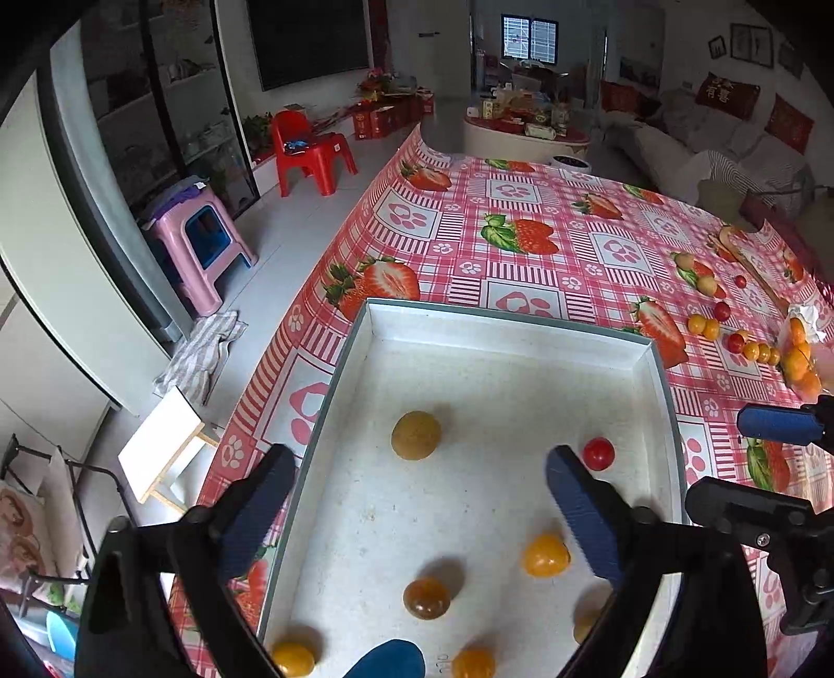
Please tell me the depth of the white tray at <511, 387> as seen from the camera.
20.5 cm
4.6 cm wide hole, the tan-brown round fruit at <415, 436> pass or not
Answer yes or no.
yes
